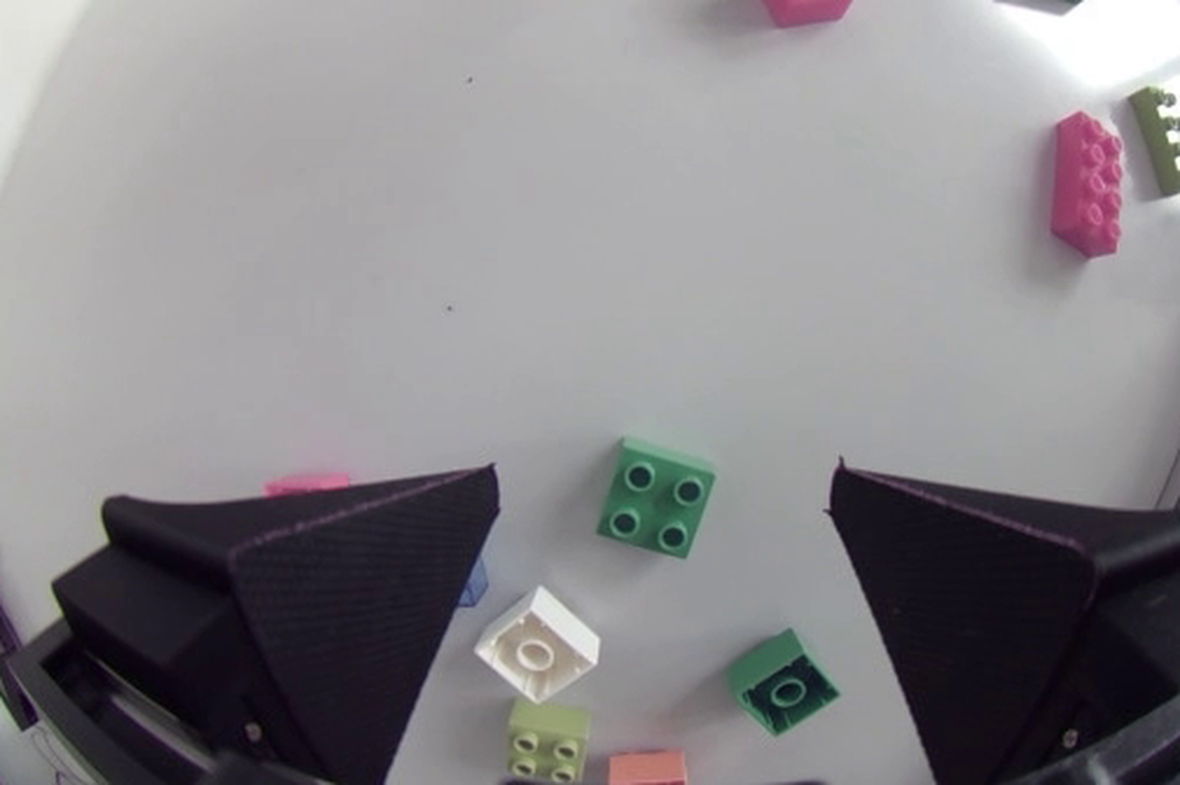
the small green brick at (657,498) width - 3.0 cm.
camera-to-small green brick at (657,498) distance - 16.3 cm.
